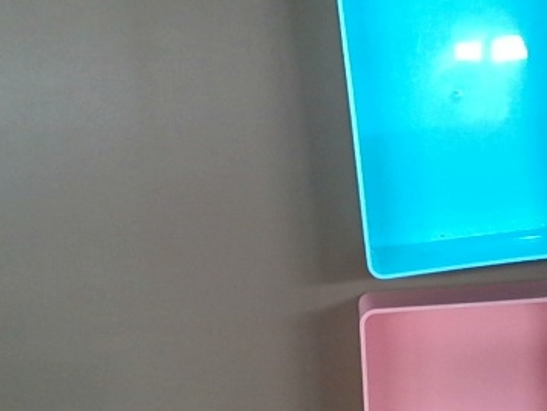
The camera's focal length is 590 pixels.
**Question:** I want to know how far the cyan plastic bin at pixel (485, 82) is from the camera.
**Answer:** 24.0 inches.

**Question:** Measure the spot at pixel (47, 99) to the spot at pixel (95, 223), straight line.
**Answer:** 5.5 inches.

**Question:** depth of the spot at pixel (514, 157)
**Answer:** 24.2 inches.

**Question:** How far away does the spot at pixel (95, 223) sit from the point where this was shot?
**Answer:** 25.0 inches.

